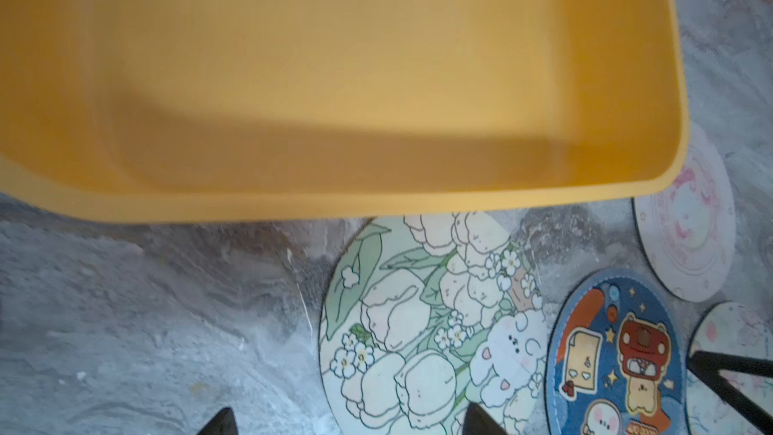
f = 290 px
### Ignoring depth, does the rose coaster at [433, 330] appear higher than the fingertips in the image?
yes

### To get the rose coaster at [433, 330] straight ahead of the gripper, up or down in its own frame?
down

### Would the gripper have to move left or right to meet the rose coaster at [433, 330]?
right

